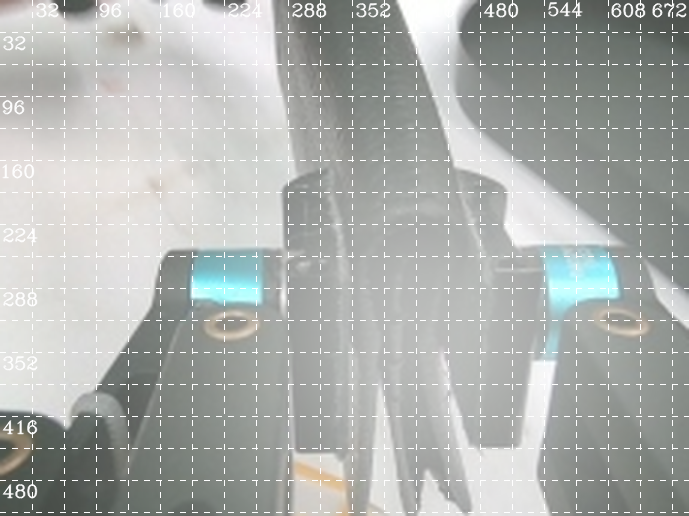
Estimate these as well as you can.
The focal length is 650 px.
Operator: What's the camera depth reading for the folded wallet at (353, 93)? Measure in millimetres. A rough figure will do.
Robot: 108 millimetres
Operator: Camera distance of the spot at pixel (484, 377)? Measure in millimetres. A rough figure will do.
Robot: 89 millimetres
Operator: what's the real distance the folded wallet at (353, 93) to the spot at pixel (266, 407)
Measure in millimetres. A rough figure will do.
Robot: 63 millimetres
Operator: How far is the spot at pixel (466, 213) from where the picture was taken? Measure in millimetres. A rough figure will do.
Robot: 96 millimetres
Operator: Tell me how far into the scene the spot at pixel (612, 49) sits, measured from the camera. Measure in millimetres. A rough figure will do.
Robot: 337 millimetres
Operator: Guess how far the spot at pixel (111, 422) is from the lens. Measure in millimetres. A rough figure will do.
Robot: 68 millimetres
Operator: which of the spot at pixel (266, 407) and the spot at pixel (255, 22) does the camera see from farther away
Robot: The spot at pixel (255, 22)
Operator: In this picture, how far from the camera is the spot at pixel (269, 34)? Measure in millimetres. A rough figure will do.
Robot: 369 millimetres
